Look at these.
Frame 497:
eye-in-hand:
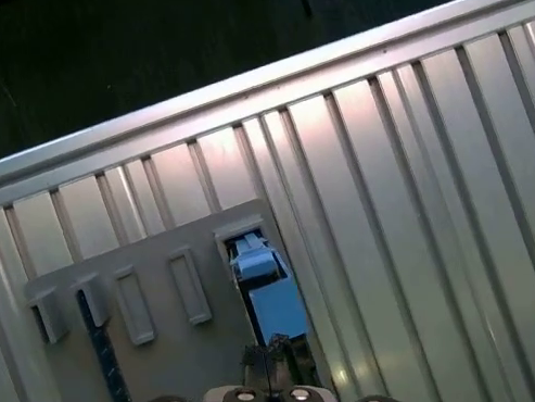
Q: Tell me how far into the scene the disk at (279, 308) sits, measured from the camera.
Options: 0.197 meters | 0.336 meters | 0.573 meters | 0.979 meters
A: 0.197 meters
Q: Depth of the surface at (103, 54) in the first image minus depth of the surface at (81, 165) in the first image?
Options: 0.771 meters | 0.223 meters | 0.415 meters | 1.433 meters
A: 0.771 meters
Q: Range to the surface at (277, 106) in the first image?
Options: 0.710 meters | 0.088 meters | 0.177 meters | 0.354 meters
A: 0.354 meters
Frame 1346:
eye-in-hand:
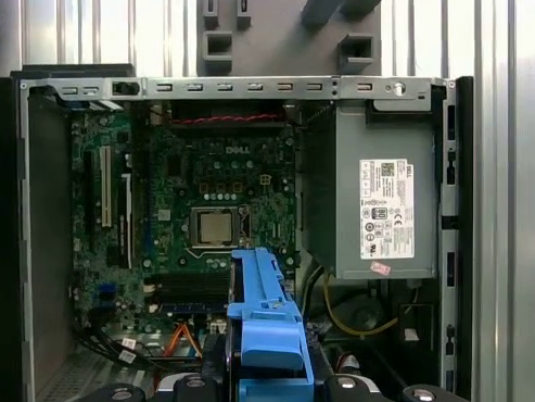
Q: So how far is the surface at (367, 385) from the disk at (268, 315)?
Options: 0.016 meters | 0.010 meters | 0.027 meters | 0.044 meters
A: 0.044 meters
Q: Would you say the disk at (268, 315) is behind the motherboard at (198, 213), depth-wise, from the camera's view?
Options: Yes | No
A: No
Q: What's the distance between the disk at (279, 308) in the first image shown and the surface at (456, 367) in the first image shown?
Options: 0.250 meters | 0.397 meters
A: 0.250 meters
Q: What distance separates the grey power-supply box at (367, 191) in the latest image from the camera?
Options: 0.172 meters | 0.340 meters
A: 0.340 meters
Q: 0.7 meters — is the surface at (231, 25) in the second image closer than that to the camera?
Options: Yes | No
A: Yes
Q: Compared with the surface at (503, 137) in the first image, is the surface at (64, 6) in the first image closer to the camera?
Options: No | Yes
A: No
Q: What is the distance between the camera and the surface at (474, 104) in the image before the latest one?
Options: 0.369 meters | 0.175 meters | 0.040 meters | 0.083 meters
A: 0.369 meters
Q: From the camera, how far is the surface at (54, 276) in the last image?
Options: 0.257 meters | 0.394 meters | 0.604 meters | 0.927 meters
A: 0.394 meters
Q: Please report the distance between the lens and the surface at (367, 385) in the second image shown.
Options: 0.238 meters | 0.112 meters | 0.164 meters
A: 0.112 meters
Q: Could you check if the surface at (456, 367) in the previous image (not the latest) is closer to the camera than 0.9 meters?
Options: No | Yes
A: Yes
